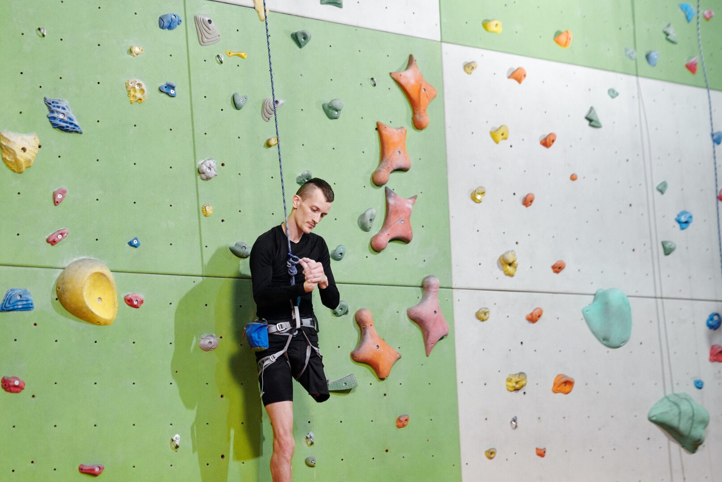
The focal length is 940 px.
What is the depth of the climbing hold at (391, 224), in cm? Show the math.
Endpoints: (392, 189), (375, 251)
True size ≈ 30.7 cm
Size in the image = √((392 − 375)² + (251 − 189)²) = 64 px
Distance from the camera = focal length × true size / size in the image = 940 × 30.7 / 64 = 450.9 cm
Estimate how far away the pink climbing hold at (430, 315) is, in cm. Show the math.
Endpoints: (432, 275), (427, 356)
True size ≈ 38.8 cm
Size in the image = √((432 − 427)² + (356 − 275)²) = 81 px
Distance from the camera = focal length × true size / size in the image = 940 × 38.8 / 81 = 450.3 cm
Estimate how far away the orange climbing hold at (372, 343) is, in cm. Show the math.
Endpoints: (354, 315), (391, 368)
True size ≈ 29.8 cm
Size in the image = √((391 − 354)² + (368 − 315)²) = 65 px
Distance from the camera = focal length × true size / size in the image = 940 × 29.8 / 65 = 431.0 cm
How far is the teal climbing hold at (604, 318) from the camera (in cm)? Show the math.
Endpoints: (609, 288), (609, 348)
True size ≈ 32.6 cm
Size in the image = 348 − 288 = 60 px
Distance from the camera = focal length × true size / size in the image = 940 × 32.6 / 60 = 510.7 cm
